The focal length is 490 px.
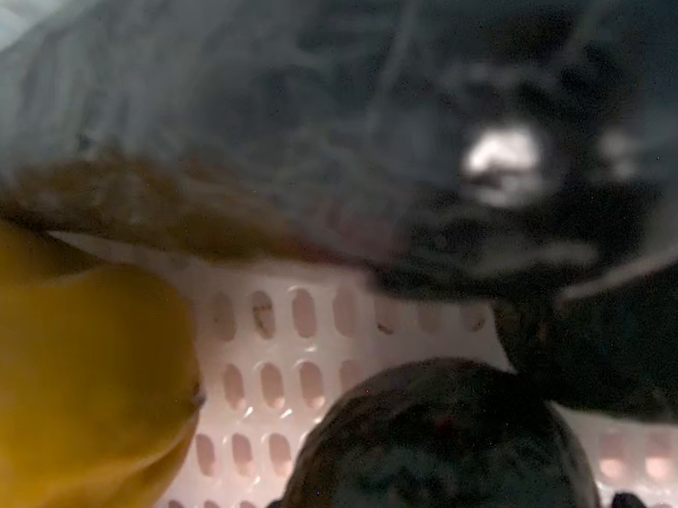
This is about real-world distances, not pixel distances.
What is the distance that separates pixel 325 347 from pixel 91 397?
0.049 metres

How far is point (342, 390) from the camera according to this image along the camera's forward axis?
121mm

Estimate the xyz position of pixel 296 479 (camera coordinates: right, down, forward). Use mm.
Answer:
(-6, 33, 80)

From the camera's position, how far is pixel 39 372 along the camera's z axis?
82mm

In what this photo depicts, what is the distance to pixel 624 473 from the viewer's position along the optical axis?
0.336 feet

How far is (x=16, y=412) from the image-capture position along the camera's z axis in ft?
0.263

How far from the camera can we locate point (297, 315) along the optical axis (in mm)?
122

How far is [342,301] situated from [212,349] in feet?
0.116

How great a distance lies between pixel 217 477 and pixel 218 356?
0.031 metres

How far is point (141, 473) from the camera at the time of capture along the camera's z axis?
0.313 ft

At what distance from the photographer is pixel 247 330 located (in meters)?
0.127

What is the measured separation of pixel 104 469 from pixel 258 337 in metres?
0.045

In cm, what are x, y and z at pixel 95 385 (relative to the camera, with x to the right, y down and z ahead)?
(-3.6, 1.9, 8.6)

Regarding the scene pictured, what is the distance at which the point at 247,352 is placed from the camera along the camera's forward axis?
12.8 cm

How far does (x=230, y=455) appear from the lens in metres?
0.135

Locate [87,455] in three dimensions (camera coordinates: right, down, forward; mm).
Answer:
(-36, 28, 85)
